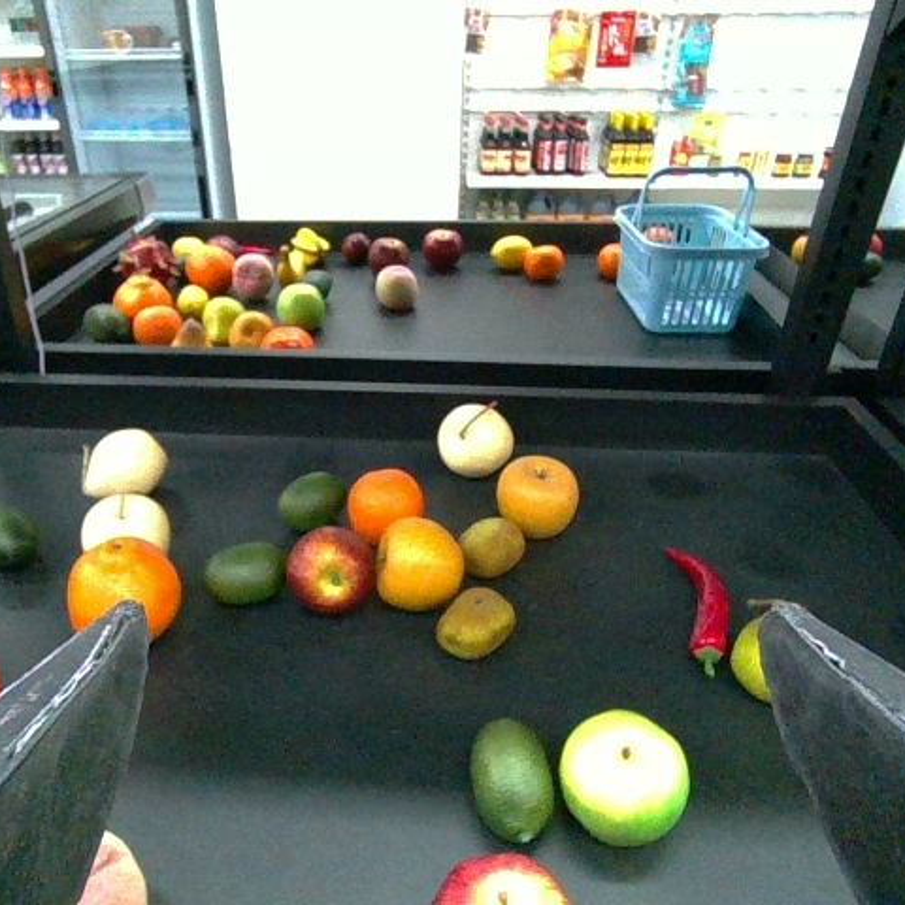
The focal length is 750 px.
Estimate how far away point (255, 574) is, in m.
0.713
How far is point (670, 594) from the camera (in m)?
0.744
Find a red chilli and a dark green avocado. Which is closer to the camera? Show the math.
Red chilli: pixel (706, 604), depth ≈ 70.4 cm
Dark green avocado: pixel (513, 777), depth ≈ 50.9 cm
Comparison: 50.9 < 70.4
Answer: dark green avocado
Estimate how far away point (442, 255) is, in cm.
184.2
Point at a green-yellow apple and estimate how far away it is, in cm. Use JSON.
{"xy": [626, 773], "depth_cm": 49.7}
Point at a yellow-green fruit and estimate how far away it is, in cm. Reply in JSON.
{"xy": [745, 657], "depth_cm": 63.0}
